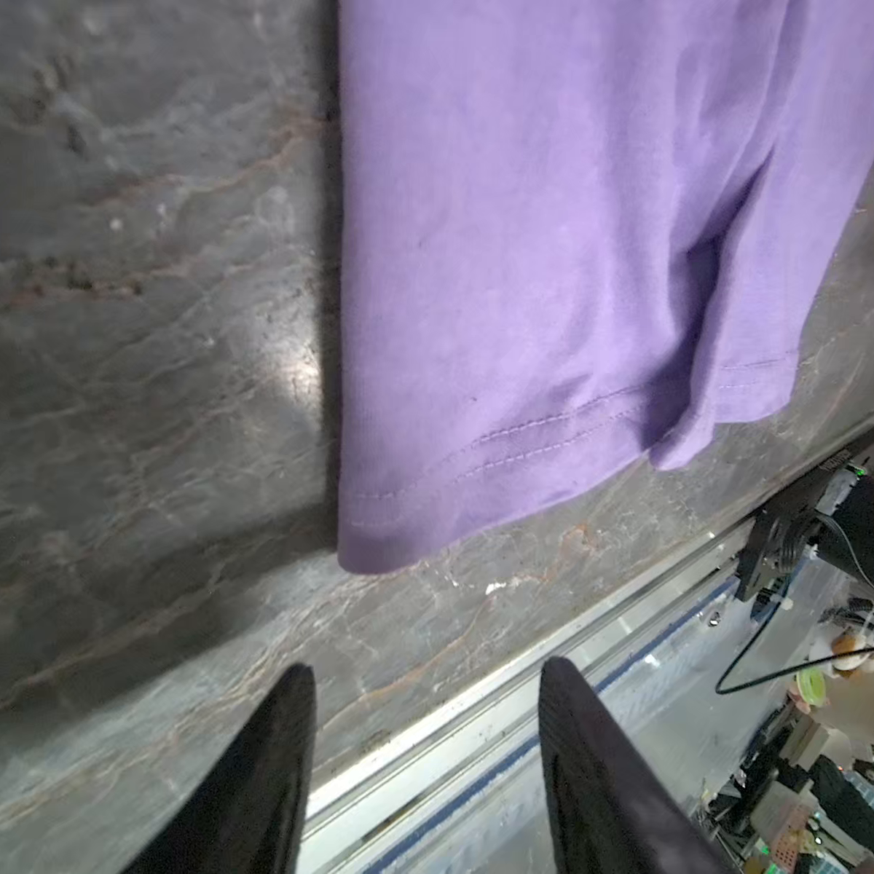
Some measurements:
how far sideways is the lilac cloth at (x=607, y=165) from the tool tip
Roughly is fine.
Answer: Right 0.04 meters.
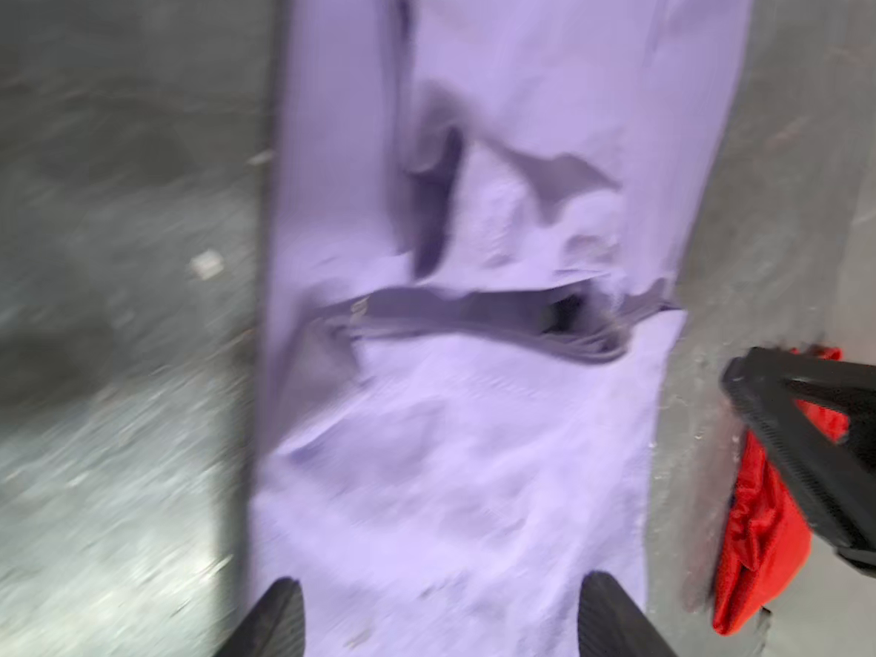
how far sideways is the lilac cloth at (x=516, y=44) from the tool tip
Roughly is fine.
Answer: Right 0.02 meters.
